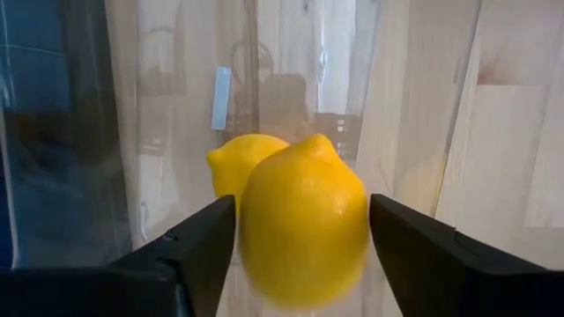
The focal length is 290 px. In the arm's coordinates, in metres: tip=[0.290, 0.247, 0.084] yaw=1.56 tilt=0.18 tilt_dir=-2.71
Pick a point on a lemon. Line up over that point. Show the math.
Lemon: at (304, 231)
Going straight down, the gripper lands at: (309, 208)
Offset right in the image ≈ -0.002 m
Offset up in the image ≈ 0.000 m
Image right, in the arm's axes = (cos(yaw), sin(yaw)) = (cos(1.56), sin(1.56)) = (0.011, 1.000)
Image up, in the arm's axes = (-sin(yaw), cos(yaw)) = (-1.000, 0.011)
Move = offset right × image right + offset up × image up = -0.002 × (0.011, 1.000) + 0.000 × (-1.000, 0.011) = (0.000, -0.002) m
New position = tip + move = (0.290, 0.247) + (0.000, -0.002) = (0.290, 0.245) m
Distance to move = √(0.000² + (-0.002)²) = 0.002 m
Already lined up (within 0.02 m)? 0.002 < 0.02, so yes
